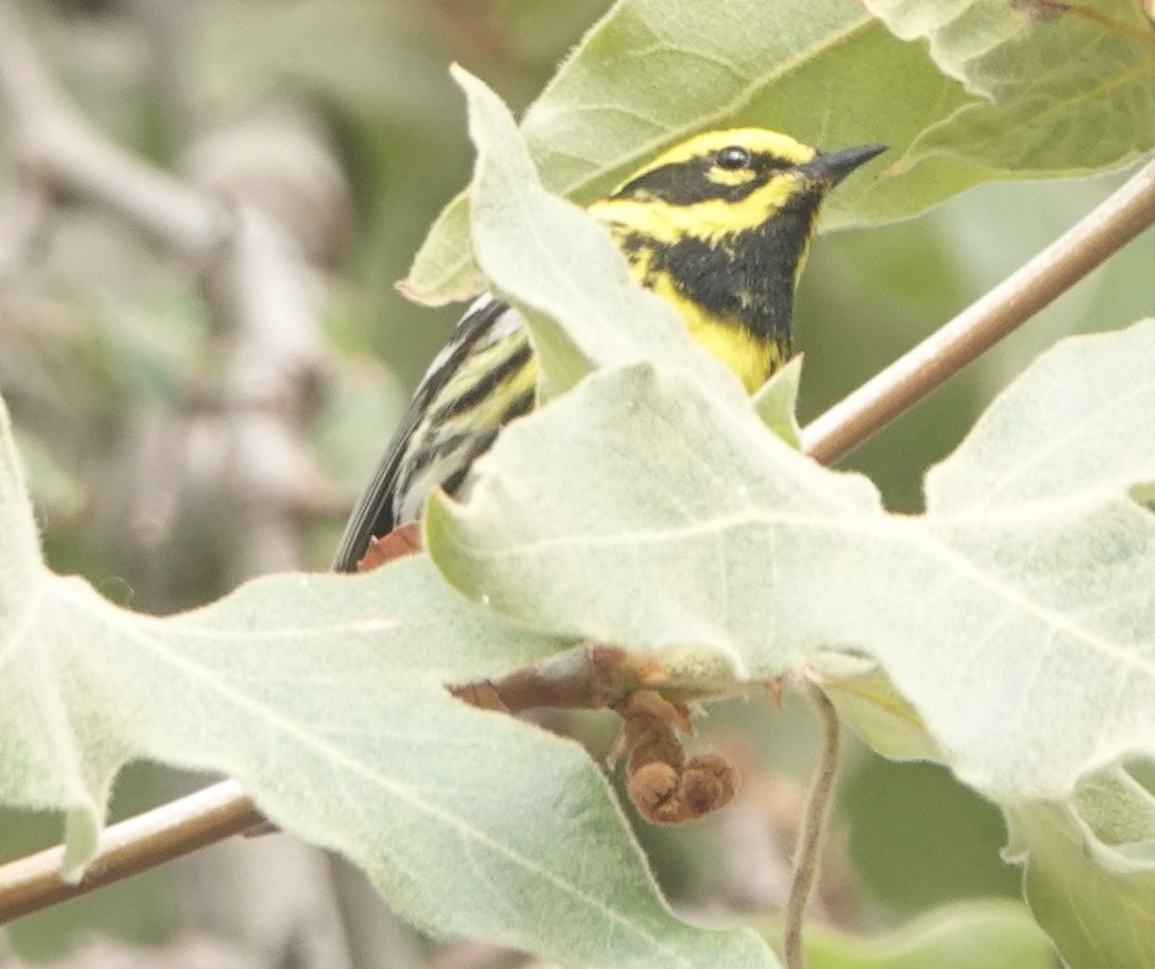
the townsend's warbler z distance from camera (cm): 41.8
